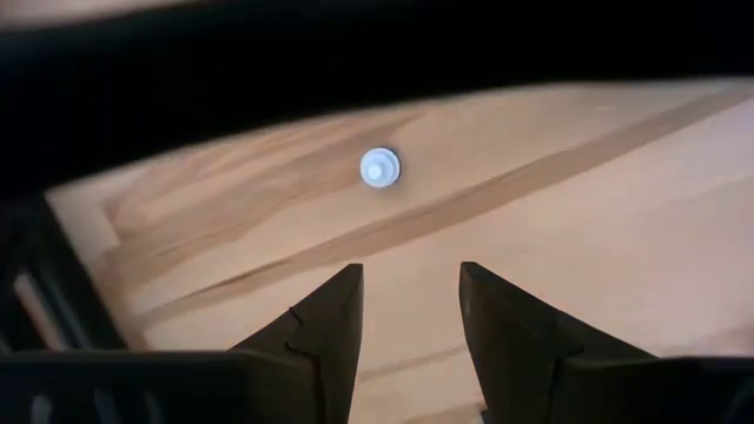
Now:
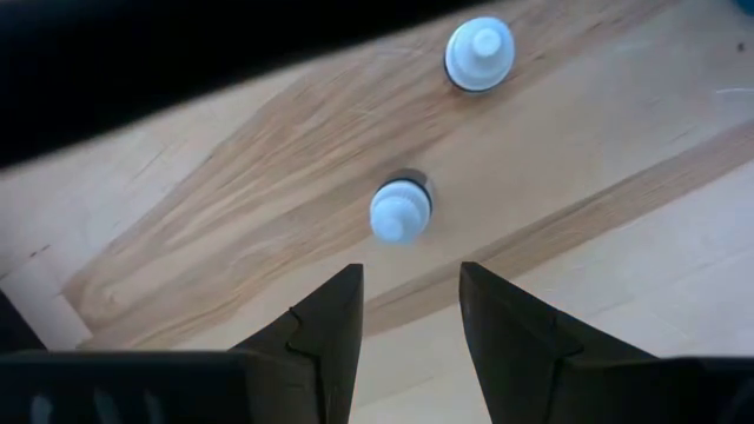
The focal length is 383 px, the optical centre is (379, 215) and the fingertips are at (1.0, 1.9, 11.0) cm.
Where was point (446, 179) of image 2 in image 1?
[413, 149]
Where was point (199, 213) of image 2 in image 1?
[228, 153]
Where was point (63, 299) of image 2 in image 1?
[101, 211]
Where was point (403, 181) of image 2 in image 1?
[383, 148]
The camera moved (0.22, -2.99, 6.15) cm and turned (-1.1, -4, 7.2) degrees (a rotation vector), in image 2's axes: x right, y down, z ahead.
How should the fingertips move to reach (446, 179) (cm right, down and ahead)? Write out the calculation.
Match in image 1: (413, 149)
Lens distortion: small
With the camera's turn undone = (413, 149) rotated by (1.1, 4, -7.2) degrees = (431, 135)
Parallax in y = 135 - 179 = -44 px
Pixels from centre = 135 - 215 = -80 px
Depth = (focal length * move down - pixels from centre * move ahead) / parallax = (383 * (-2.99) - (-80) * 6.15) / (-44) = (-1145.17 - (-492)) / (-44) = -653.17 / (-44) = 14.8 cm
Right of the camera = (x - centre x) * depth / focal length = (446 - 379) * 14.8 / 383 = 2.6 cm
Down from the camera = (y - centre y) * depth / focal length = (179 - 215) * 14.8 / 383 = -1.4 cm
Offset = (right, down, depth) - fingertips = (2.6, -1.4, 14.8) - (1.0, 1.9, 11.0) = (1.6, -3.3, 3.8) cm
Between the fingers? no
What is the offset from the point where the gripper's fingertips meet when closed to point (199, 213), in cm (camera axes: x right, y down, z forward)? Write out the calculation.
Match in image 1: (228, 153)
Lens distortion: small
With the camera's turn undone = (228, 153) rotated by (1.1, 4, -7.2) degrees = (251, 164)
Parallax in x = 251 - 199 = 52 px
Pixels from centre = 251 - 379 = -128 px
Depth = (focal length * move right - pixels from centre * move ahead) / parallax = (383 * 0.22 - (-128) * 6.15) / 52 = (84.26 - (-787.2)) / 52 = 871.46 / 52 = 16.8 cm
Right of the camera = (x - centre x) * depth / focal length = (199 - 379) * 16.8 / 383 = -7.9 cm
Down from the camera = (y - centre y) * depth / focal length = (213 - 215) * 16.8 / 383 = -0.1 cm
Offset = (right, down, depth) - fingertips = (-7.9, -0.1, 16.8) - (1.0, 1.9, 11.0) = (-8.9, -2.0, 5.8) cm
Between the fingers? no
